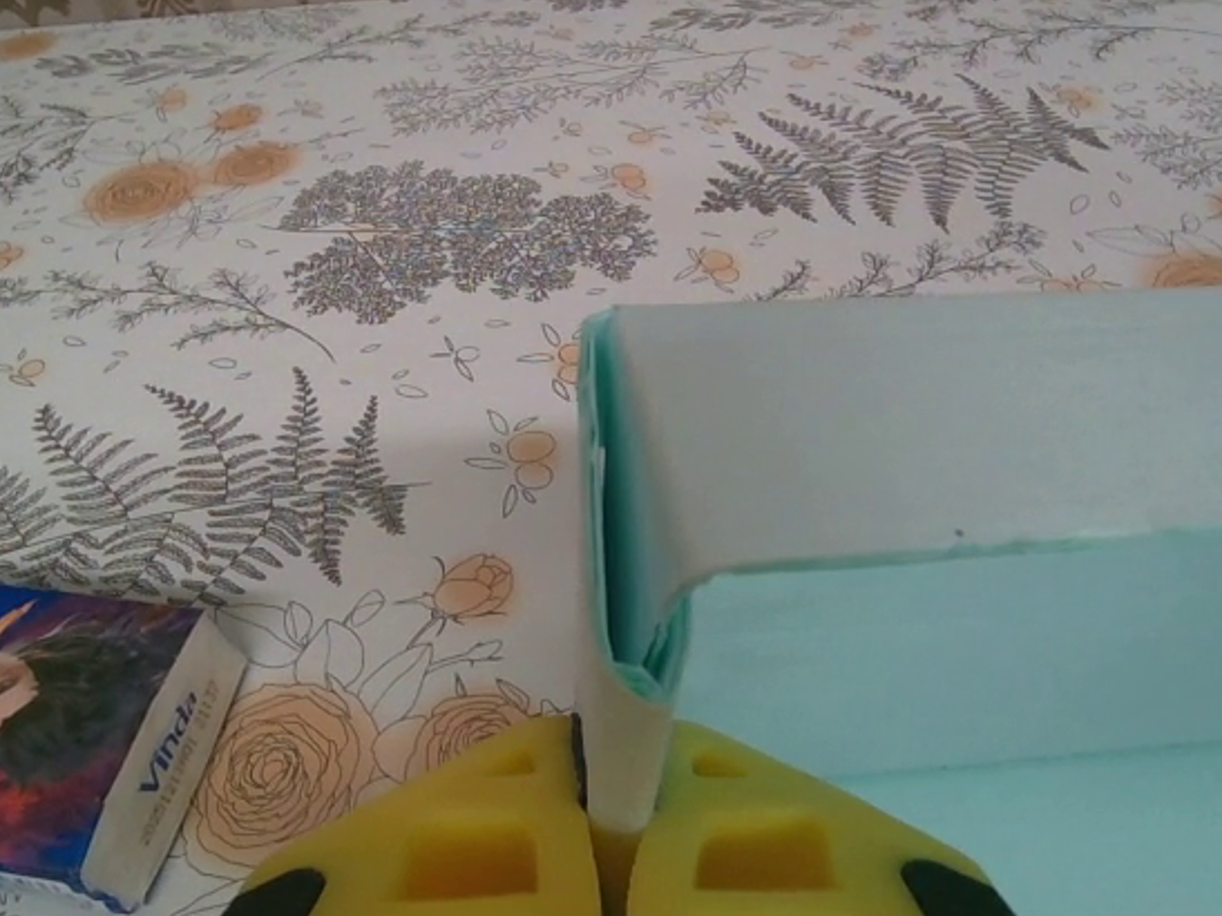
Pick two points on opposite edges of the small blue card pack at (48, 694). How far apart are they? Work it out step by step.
Real size ≈ 5.4 cm
Edges: (26, 881), (61, 593)
Size in pixels = √((61 − 26)² + (881 − 593)²) = 290 px
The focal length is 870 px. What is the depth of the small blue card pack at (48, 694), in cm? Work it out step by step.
Depth = focal length × real size ÷ size in pixels = 870 × 5.4 ÷ 290 = 16.2 cm
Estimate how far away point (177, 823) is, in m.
0.169
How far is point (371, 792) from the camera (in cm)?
17.5
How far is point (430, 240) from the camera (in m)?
0.294
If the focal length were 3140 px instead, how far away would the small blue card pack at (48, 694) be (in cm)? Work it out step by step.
Depth = focal length × real size ÷ size in pixels = 3140 × 5.4 ÷ 290 = 58.5 cm
